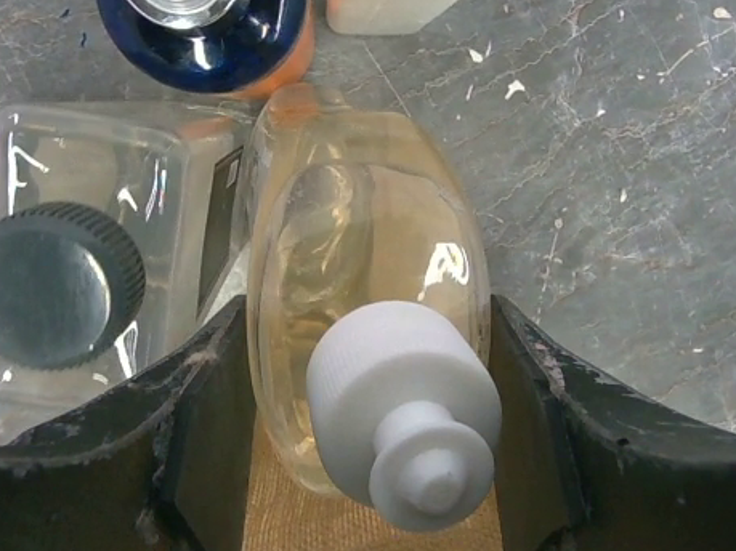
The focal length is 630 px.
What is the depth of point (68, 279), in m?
0.124
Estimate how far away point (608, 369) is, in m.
0.341
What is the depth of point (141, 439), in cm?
7.1
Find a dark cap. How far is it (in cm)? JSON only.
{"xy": [50, 284], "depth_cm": 12.4}
